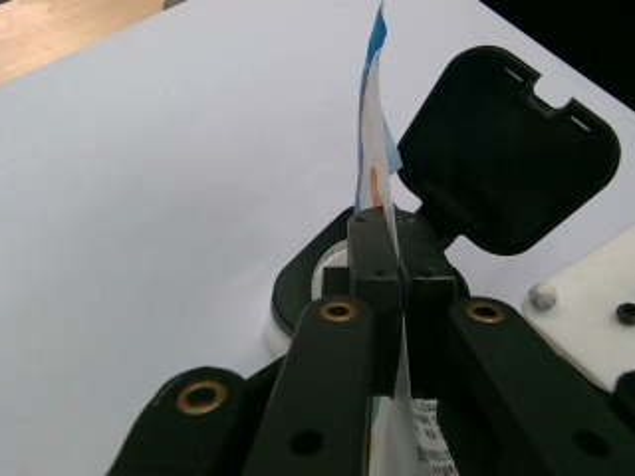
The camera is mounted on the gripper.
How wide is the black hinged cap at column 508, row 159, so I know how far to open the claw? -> 72 mm
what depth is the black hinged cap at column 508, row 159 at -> 169 mm
